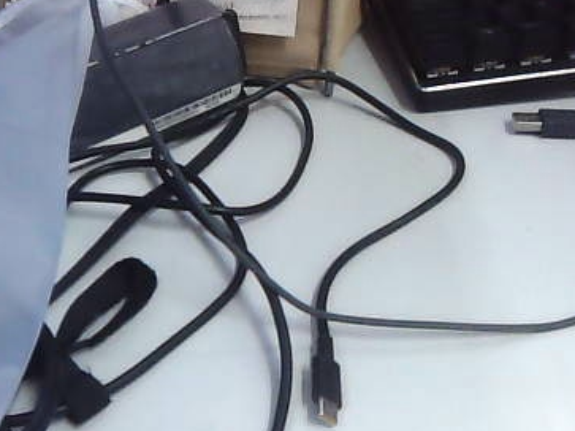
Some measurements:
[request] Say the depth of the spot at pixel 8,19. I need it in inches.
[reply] 13.5 inches
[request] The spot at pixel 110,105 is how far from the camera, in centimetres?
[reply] 32.5 centimetres
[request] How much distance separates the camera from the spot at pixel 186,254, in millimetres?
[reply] 294 millimetres
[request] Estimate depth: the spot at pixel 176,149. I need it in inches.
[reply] 13.7 inches
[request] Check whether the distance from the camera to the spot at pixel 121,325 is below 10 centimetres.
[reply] No
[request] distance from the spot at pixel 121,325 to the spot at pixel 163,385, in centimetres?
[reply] 3.2 centimetres
